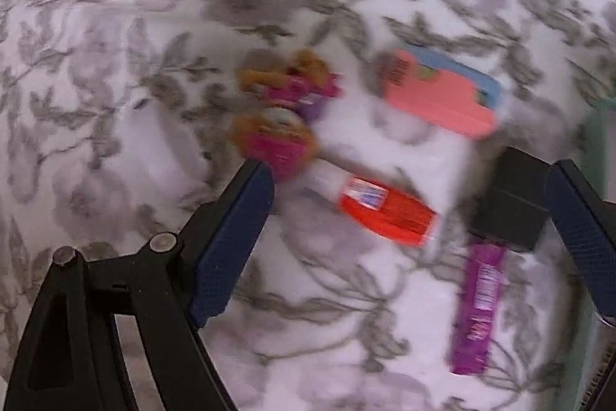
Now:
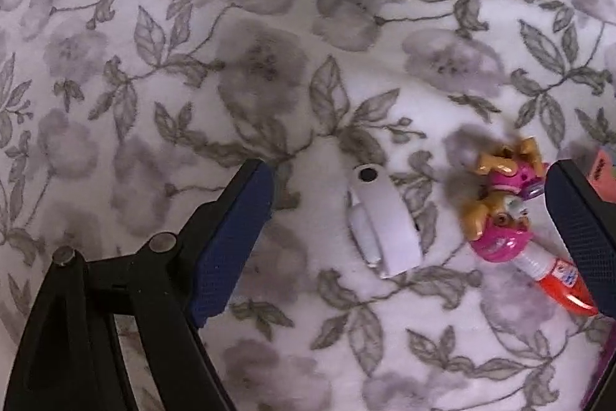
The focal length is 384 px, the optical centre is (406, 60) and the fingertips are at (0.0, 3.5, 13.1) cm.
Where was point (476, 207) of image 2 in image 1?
[245, 122]
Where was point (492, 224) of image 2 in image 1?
[260, 136]
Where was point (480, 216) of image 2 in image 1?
[248, 130]
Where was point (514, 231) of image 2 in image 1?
[283, 142]
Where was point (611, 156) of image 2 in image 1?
[419, 56]
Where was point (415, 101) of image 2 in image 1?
[206, 41]
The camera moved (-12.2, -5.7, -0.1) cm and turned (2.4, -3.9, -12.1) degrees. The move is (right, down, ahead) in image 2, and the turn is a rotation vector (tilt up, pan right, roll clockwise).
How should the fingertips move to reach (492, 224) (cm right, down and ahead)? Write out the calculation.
In image 1: (260, 136)
Lens distortion: too large to triangulate
Depth ≈ 19.1 cm
Right of the camera ≈ 4.6 cm
Down from the camera ≈ 8.9 cm
From the fingertips = (right, down, depth) − fingertips = (4.6, 8.9, 19.1) − (0.0, 3.5, 13.1) = (4.6, 5.4, 6.0) cm
Would the fingertips close on that exact spot? no
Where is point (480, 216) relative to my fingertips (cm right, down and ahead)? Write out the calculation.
In image 1: (248, 130)
Lens distortion: too large to triangulate
Depth ≈ 19.6 cm
Right of the camera ≈ 4.0 cm
Down from the camera ≈ 8.6 cm
From the fingertips = (right, down, depth) − fingertips = (4.0, 8.6, 19.6) − (0.0, 3.5, 13.1) = (4.0, 5.1, 6.5) cm
Would the fingertips close on that exact spot? no
